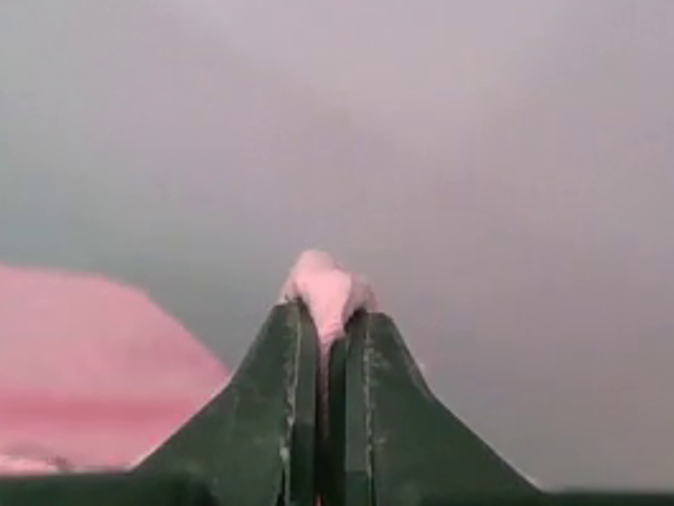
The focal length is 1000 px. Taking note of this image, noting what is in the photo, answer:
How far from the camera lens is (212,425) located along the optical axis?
96 mm

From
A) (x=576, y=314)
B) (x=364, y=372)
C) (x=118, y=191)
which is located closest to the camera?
(x=364, y=372)

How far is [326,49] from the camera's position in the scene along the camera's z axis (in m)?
0.656

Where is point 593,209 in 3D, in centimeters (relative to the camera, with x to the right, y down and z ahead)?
(16.8, -2.9, 64.8)

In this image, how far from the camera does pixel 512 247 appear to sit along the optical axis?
69.3 centimetres

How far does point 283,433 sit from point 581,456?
736mm

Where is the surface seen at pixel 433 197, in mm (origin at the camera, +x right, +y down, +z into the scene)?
(68, -39, 694)

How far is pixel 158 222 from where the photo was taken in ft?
2.692

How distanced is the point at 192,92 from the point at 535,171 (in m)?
0.255

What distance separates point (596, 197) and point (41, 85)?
433mm

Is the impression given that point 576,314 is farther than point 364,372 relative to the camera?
Yes

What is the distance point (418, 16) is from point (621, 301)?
241 mm

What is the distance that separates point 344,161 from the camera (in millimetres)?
706

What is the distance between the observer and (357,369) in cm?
11.3

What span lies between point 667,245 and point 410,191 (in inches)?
6.95

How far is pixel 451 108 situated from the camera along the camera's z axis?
646 mm

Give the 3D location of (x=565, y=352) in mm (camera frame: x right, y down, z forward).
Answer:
(168, 72, 731)

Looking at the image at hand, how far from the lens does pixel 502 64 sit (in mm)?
612

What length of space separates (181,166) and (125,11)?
0.129 m

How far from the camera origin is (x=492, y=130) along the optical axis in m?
0.644

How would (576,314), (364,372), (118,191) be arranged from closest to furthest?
(364,372) < (576,314) < (118,191)
